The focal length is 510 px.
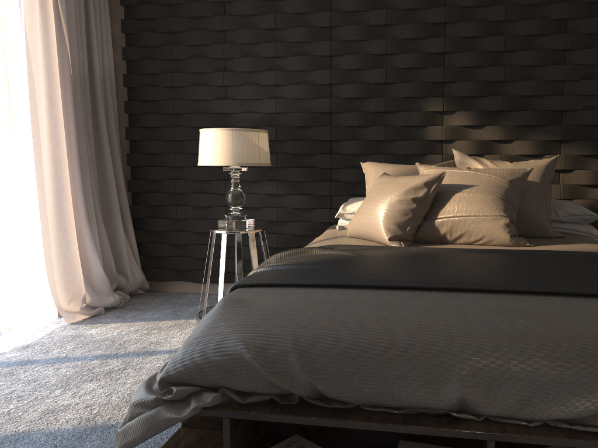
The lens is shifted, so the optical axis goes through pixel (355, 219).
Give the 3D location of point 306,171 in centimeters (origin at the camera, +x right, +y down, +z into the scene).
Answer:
(-36, -35, 374)

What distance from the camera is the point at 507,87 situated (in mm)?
3516

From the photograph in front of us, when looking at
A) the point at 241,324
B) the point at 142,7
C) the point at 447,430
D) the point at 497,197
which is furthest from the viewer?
the point at 142,7

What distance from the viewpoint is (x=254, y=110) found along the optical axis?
3.79 m

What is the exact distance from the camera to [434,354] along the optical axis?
1533mm

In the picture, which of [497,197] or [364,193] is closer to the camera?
[497,197]

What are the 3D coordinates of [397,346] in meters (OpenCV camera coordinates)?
(0.13, 0.39, 1.56)

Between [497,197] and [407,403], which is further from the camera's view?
[497,197]

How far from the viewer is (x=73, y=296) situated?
3.34 m

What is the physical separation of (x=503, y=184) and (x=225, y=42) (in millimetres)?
2338

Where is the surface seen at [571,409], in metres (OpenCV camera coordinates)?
(0.61, 0.54, 1.46)

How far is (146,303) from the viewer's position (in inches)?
148

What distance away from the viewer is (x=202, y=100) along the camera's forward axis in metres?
3.84

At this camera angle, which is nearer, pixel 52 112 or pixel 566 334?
pixel 566 334

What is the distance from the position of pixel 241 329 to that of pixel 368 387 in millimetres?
448

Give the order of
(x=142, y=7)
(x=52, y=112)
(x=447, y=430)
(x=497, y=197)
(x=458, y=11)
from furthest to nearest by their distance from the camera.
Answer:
(x=142, y=7)
(x=458, y=11)
(x=52, y=112)
(x=497, y=197)
(x=447, y=430)

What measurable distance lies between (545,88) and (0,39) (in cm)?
325

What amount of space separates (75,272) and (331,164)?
183 centimetres

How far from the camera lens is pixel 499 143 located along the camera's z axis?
11.7 feet

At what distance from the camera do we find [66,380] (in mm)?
2431

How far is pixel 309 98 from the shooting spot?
373 cm

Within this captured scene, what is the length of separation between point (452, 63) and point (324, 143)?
106 cm

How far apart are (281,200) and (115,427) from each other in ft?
6.91
